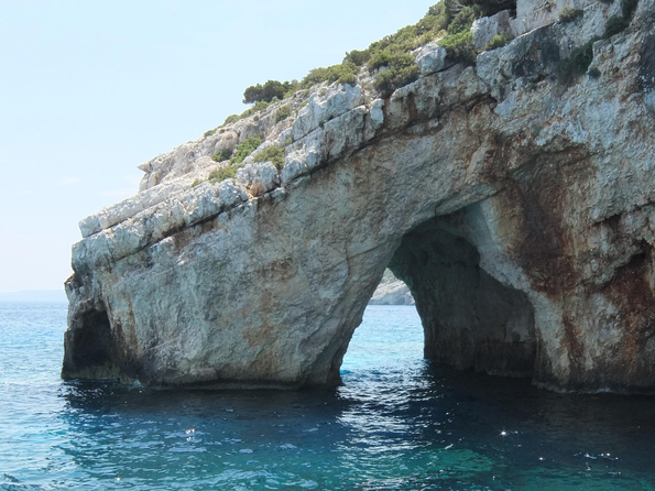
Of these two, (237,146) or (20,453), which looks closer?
(20,453)

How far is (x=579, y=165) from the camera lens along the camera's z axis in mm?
20178

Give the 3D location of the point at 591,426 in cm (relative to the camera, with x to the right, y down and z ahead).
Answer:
(719, 493, 1744)

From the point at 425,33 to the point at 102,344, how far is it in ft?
60.3

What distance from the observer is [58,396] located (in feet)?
79.7

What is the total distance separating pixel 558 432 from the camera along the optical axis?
56.0ft

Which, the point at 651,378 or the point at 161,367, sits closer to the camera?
the point at 651,378

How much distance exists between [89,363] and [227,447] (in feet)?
43.6

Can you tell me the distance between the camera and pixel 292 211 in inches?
888

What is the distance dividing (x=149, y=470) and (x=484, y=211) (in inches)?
531

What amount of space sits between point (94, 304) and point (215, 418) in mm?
9081

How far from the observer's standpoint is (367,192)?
2212 cm

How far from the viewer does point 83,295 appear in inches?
1028

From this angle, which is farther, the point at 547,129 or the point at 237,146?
the point at 237,146

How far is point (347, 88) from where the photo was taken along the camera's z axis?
74.3 ft

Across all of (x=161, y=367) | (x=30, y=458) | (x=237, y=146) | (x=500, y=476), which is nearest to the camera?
(x=500, y=476)

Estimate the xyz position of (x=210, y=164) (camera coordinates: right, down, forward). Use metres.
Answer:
(-4.97, -3.46, 27.79)

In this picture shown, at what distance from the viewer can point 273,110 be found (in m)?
28.8

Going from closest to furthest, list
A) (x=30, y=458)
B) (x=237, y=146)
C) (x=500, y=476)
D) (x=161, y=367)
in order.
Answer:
1. (x=500, y=476)
2. (x=30, y=458)
3. (x=161, y=367)
4. (x=237, y=146)

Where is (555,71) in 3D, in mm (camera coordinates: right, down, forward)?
(7191, -5508, 20163)

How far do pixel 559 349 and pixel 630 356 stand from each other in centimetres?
224

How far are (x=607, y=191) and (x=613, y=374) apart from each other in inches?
235

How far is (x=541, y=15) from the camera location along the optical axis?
21026 mm
